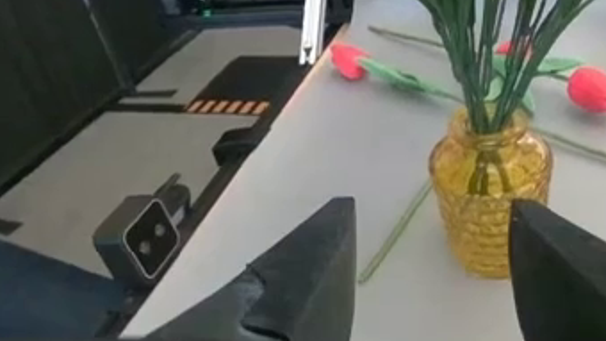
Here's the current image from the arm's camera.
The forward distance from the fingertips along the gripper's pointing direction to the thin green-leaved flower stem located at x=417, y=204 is 11.0 inches.
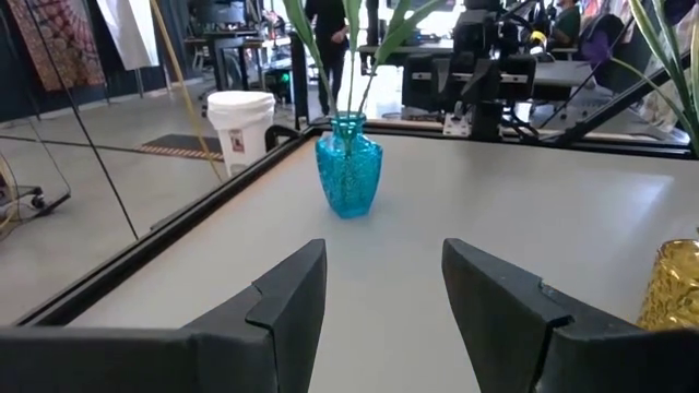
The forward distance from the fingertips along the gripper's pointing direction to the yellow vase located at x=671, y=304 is 4.8 inches.
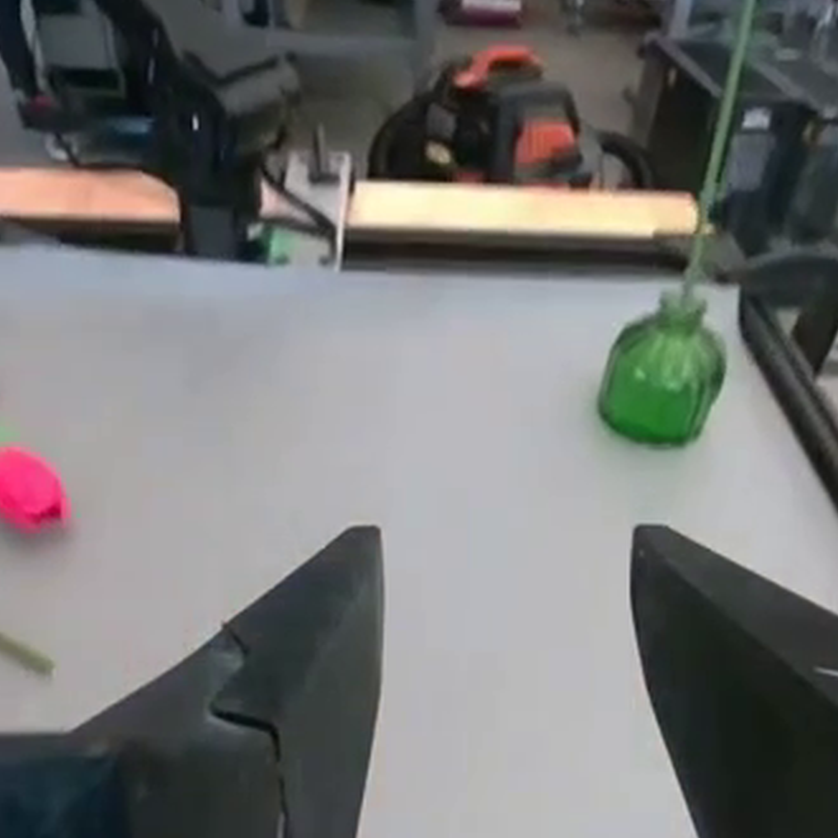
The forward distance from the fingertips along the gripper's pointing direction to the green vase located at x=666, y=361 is 13.4 inches.
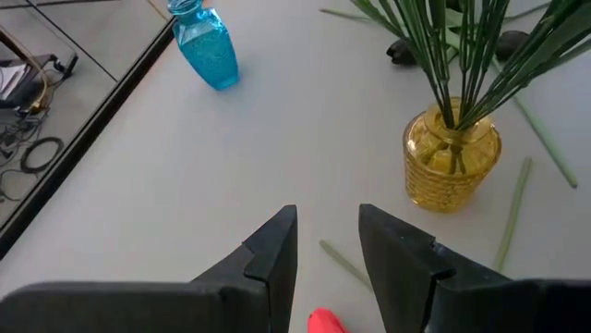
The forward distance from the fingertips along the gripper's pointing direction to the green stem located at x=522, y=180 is 6.8 inches.
